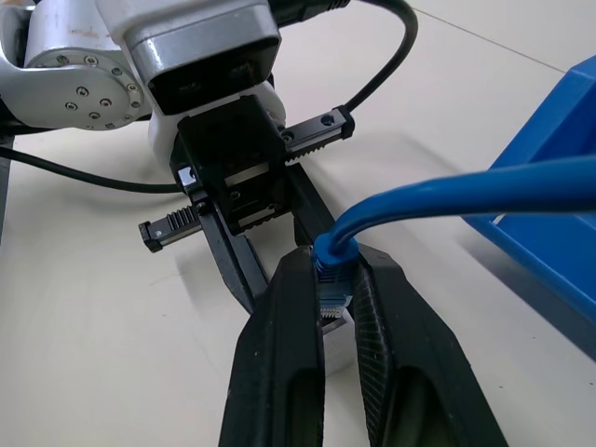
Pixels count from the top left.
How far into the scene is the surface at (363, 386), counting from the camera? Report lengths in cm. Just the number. 7.5
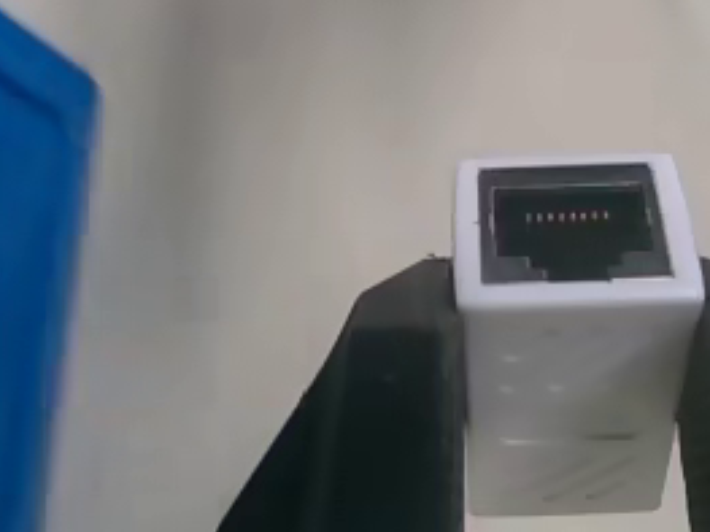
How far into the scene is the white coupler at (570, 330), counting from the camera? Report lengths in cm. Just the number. 8.5
